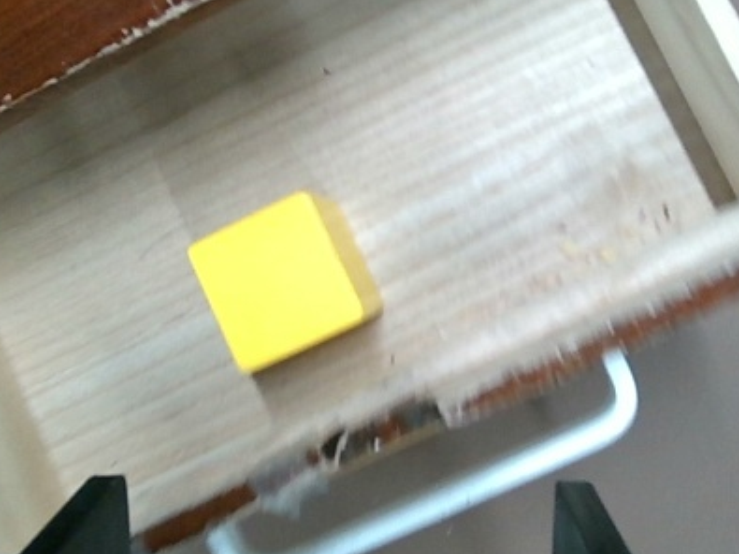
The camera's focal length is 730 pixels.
[request] Where does the handle near 448,502 sit, left or right, with respect to the gripper?
[reply] Right.
[request] Where does the drawer near 504,141 sit, left or right, with respect to the gripper?
[reply] Right.
[request] Where does the yellow block near 283,277 sit, left or right, with respect to the gripper?
[reply] Left.
[request] How far up or down in the gripper frame must the TCP shift to be aligned with the yellow block near 283,277? Report lengths in meters. A rough figure will do.
[reply] 0.03 m up.
[request] In the image seen by the wrist camera, must the arm shift upward or downward to aim at the drawer near 504,141?
[reply] Up.
[request] how far do the fingers have to go forward to get to the yellow block near 283,277
Report lengths in meters. A rough figure will do.
[reply] 0.09 m.
